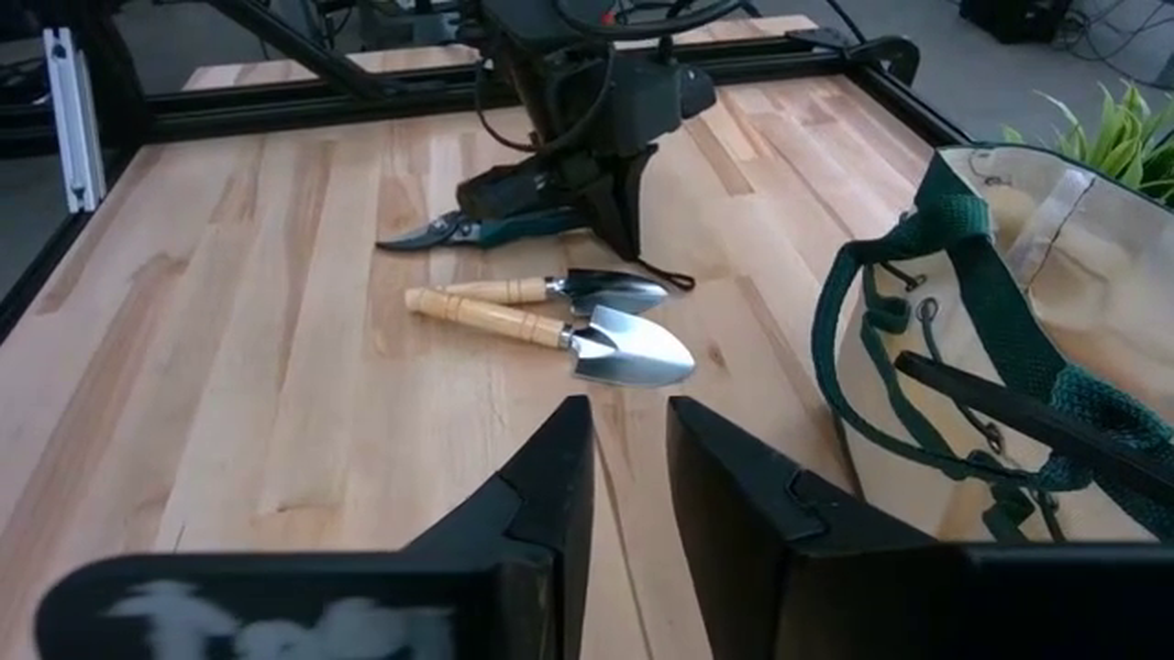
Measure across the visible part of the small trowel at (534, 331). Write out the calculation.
True span ≈ 18.1 cm
Opposite edges: (410, 309), (692, 360)
Apparent span = √((692 − 410)² + (360 − 309)²) = 287 px
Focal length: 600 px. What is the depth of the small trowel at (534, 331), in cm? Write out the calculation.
Distance from the camera = focal length × true span / apparent span = 600 × 18.1 / 287 = 37.8 cm
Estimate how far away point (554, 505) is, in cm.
6.7
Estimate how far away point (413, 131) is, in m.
0.573
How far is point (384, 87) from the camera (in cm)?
58.3
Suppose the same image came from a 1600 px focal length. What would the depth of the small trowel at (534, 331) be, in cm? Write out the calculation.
Distance from the camera = focal length × true span / apparent span = 1600 × 18.1 / 287 = 100.9 cm
